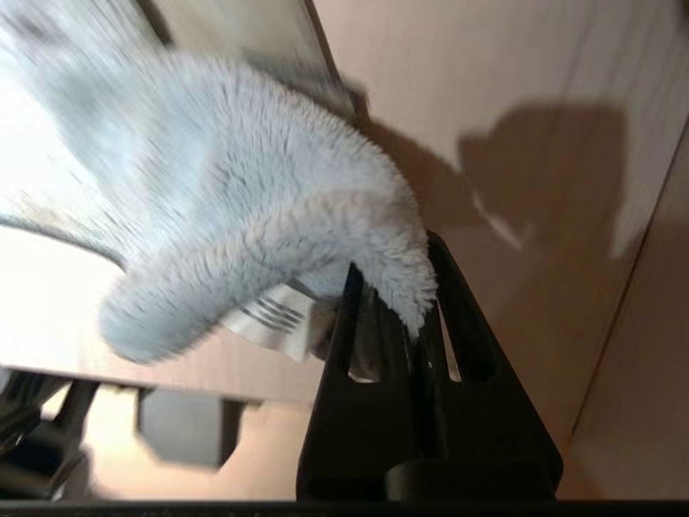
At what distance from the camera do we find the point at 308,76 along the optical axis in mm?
195

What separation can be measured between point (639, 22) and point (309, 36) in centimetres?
13.6

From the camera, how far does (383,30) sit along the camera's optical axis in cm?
19.1

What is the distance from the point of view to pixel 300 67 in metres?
0.194

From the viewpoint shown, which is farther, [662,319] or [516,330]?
[516,330]

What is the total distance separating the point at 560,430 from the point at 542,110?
0.176 metres

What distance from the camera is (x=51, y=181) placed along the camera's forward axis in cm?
20.4

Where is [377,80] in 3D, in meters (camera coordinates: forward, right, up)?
(0.197, 0.014, 0.076)

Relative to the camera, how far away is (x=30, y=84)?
18.8cm

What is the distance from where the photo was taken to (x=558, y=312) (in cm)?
22.6

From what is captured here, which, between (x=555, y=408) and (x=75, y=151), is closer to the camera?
(x=75, y=151)

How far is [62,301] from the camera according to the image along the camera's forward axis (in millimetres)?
231

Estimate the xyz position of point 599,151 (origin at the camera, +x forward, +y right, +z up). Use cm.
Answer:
(20.0, 11.4, 4.8)

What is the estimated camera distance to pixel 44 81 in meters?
0.184

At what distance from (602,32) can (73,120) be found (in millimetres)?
219

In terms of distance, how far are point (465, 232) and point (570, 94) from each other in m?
0.074

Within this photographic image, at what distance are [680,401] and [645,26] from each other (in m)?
0.151

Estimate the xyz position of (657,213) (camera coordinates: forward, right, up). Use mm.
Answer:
(197, 139, 20)

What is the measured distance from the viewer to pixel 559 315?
0.227m

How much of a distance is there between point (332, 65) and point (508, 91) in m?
0.076
